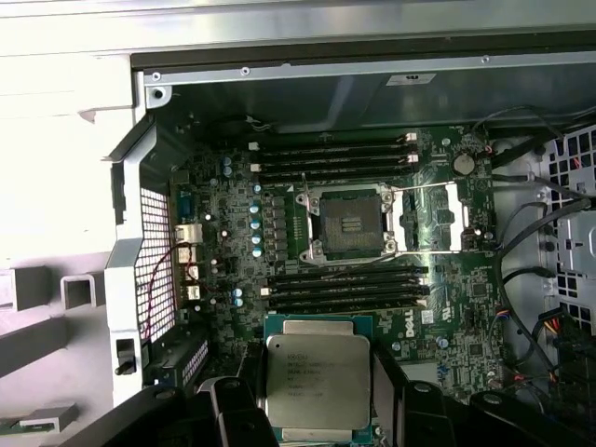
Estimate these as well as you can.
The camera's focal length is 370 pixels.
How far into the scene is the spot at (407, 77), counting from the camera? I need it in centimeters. About 24.3 cm from the camera.
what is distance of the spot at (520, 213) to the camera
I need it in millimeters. The depth is 375 mm.
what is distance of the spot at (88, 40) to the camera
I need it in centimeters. The spot at (88, 40) sits about 36.9 cm away.
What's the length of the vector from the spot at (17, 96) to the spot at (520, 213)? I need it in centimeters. About 52.2 cm, straight-line.
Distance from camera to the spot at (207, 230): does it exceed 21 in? no
